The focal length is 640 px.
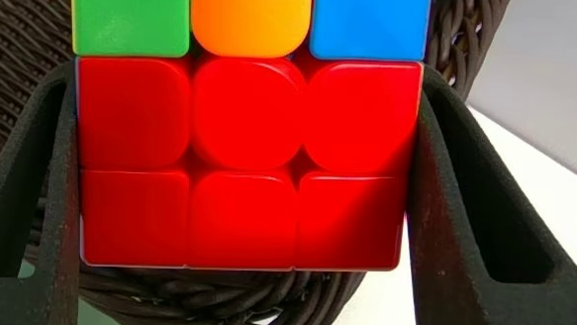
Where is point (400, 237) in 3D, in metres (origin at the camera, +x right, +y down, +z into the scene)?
(0.020, 0.014, 0.127)

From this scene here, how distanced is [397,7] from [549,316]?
53 mm

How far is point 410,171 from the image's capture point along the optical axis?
0.124m

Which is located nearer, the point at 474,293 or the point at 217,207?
the point at 474,293

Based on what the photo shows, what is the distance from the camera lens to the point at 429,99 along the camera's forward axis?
0.129 meters

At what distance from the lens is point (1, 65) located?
9.58 inches

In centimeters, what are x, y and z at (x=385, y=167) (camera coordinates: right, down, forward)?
(1.7, 0.1, 12.2)

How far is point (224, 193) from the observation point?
0.119 meters

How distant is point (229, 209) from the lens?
120mm

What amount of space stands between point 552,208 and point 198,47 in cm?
24.7

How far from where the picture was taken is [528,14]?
281 mm

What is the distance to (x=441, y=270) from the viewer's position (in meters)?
0.101

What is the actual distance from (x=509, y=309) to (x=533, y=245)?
0.016 m

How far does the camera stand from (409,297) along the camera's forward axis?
27.5 cm

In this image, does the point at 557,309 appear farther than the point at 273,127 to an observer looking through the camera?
No

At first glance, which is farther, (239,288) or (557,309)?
(239,288)

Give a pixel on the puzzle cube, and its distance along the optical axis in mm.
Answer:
(247, 108), 115 mm

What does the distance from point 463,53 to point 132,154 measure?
0.114 meters
